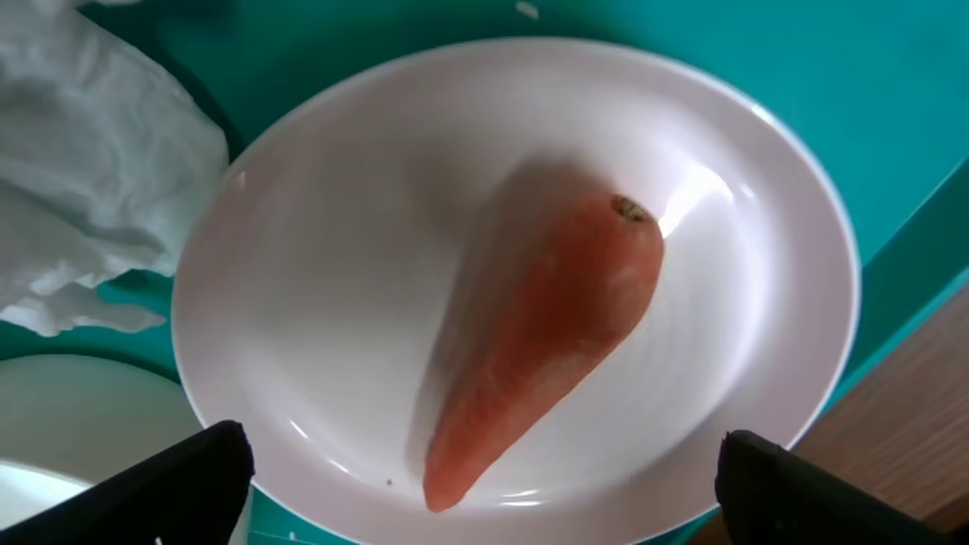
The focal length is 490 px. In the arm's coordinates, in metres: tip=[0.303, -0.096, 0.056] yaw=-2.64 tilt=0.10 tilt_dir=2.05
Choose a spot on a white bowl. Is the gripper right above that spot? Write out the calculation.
White bowl: at (321, 259)
Going straight down, the gripper lands at: (484, 286)
Gap right in the picture ≈ -0.045 m
Gap up in the picture ≈ 0.010 m
Picture right, in the arm's axes = (cos(yaw), sin(yaw)) = (cos(-2.64), sin(-2.64)) = (-0.877, -0.481)
Picture up, in the arm's axes = (-sin(yaw), cos(yaw)) = (0.481, -0.877)
Move = gap right × picture right + gap up × picture up = -0.045 × (-0.877, -0.481) + 0.010 × (0.481, -0.877) = (0.044, 0.013) m
Goal = tip + move = (0.303, -0.096) + (0.044, 0.013) = (0.347, -0.083) m
Length of the move = √(0.044² + 0.013²) = 0.046 m
Lined up (within 0.02 m)? 0.046 ≥ 0.02, so no
